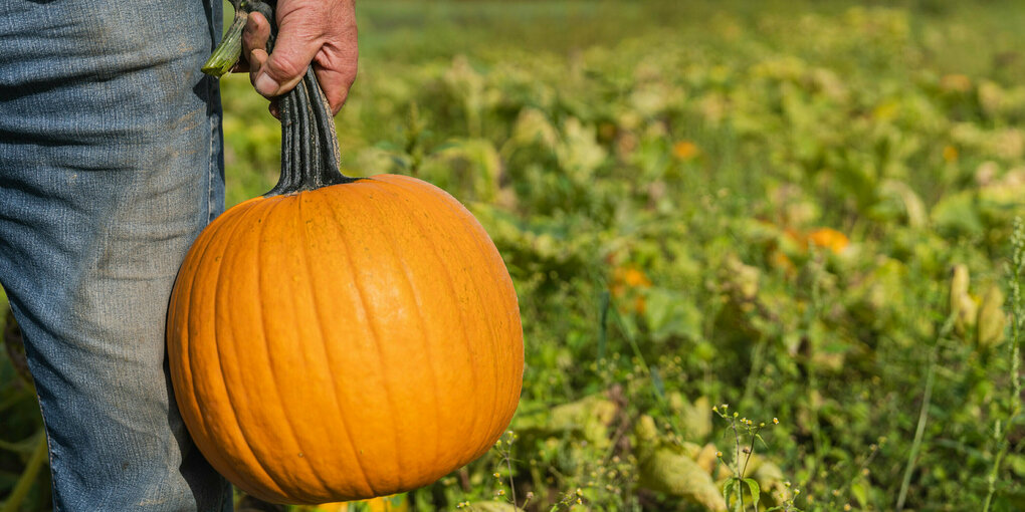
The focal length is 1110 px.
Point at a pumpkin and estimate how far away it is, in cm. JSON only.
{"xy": [343, 328], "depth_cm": 81.5}
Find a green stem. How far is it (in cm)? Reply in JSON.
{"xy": [308, 141], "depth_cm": 88.8}
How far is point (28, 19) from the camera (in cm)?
80.0
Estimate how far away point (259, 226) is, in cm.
84.5
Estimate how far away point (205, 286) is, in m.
0.842
